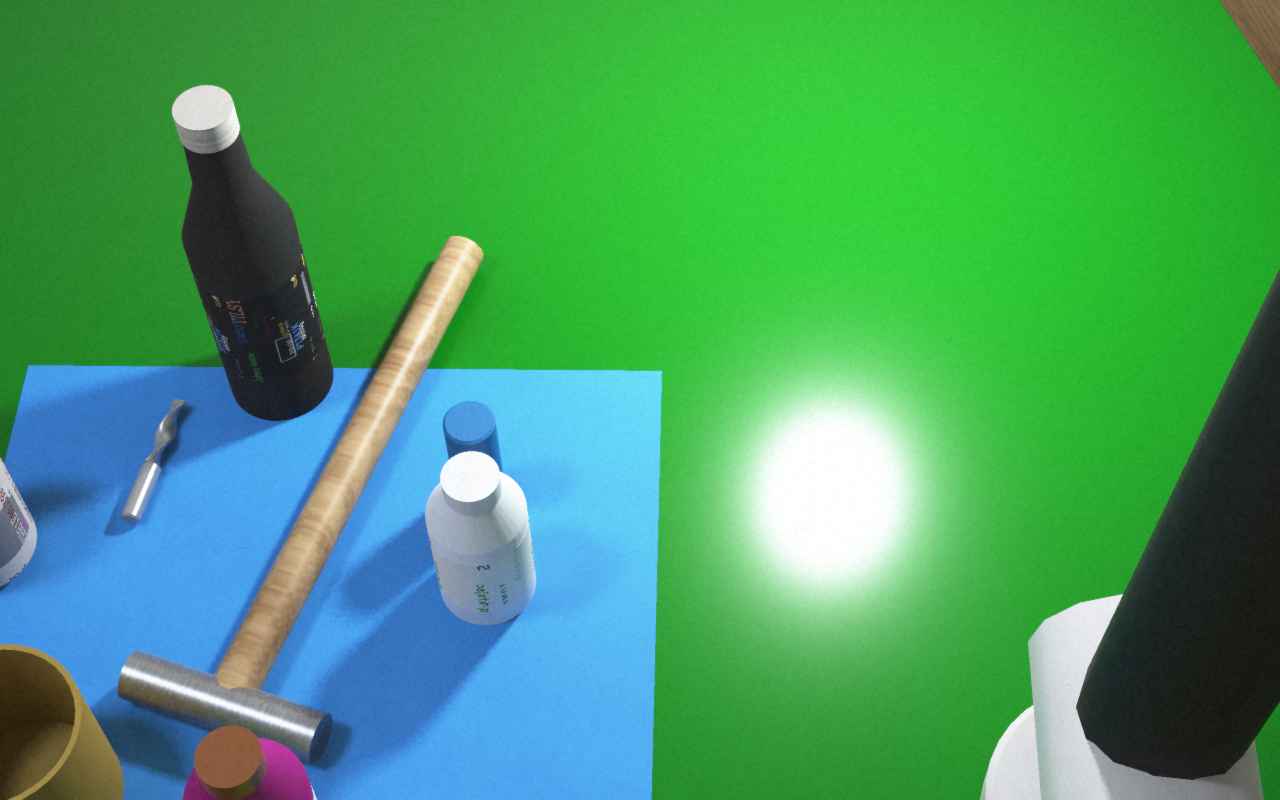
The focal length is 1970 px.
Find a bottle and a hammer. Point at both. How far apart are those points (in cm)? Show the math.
Bottle: pixel (249, 267), depth ≈ 102.7 cm
Hammer: pixel (309, 544), depth ≈ 106.4 cm
Gap across the image ≈ 14.9 cm
Depth gap = 106.4 - 102.7 = 3.7 cm
Total distance = √(gap across the image² + depth gap²) = √(14.9² + 3.7²) = 15.4 cm
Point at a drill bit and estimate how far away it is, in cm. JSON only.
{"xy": [151, 466], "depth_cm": 111.2}
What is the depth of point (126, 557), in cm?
109.1
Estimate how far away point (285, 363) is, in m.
1.099
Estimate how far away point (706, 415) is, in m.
1.137
